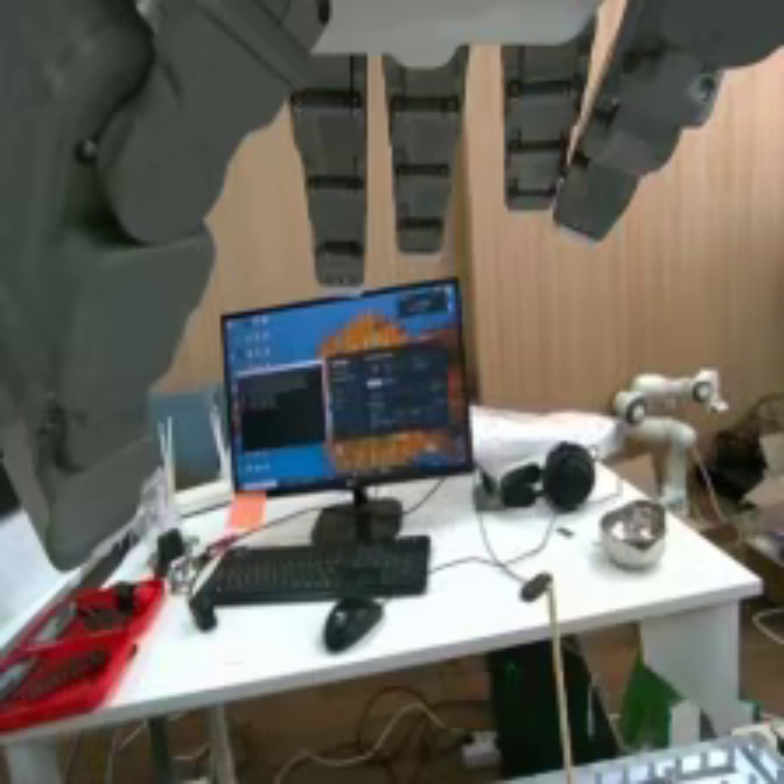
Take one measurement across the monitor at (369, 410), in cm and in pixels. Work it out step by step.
Actual span: about 53.0 cm
Edges: (232, 422), (466, 403)
Apparent span = sqrt((466 - 232)^2 + (422 - 403)^2) = 235 px
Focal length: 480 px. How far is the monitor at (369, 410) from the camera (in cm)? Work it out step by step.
Depth = focal length * actual span / apparent span = 480 * 53.0 / 235 = 108.3 cm
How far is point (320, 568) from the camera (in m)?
0.93
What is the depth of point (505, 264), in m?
2.54
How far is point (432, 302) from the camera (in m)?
1.05
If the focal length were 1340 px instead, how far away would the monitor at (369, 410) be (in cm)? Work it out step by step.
Depth = focal length * actual span / apparent span = 1340 * 53.0 / 235 = 302.2 cm
